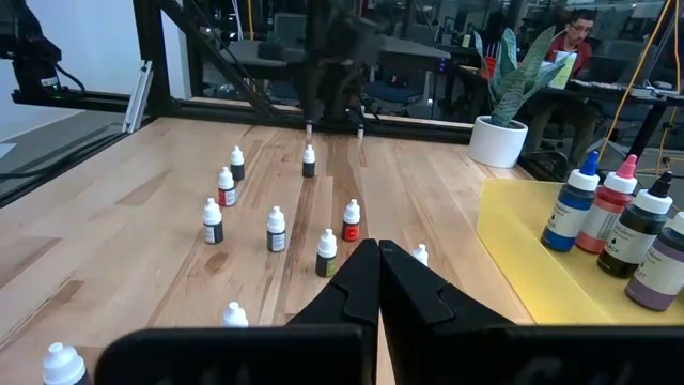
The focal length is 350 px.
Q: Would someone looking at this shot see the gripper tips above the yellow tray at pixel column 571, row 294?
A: Yes.
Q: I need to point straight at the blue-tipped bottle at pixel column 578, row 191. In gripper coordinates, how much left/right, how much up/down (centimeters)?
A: Move the gripper 26.0 centimeters to the right and 8.1 centimeters down.
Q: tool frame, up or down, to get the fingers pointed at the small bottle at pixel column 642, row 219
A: For pointing at the small bottle at pixel column 642, row 219, the required vertical shift in the gripper's own frame is down.
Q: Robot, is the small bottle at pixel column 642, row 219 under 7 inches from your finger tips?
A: no
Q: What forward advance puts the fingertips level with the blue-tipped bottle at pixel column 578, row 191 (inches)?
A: About 10.8 inches, forward only.
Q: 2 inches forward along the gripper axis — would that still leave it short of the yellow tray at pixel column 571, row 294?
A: yes
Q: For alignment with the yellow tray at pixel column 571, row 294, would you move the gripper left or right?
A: That's right.
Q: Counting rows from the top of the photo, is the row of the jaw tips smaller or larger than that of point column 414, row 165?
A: The row number is larger for the jaw tips.
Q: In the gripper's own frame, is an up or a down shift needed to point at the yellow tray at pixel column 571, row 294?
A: To aim directly at the yellow tray at pixel column 571, row 294, the end effector must shift, in its own frame, down.
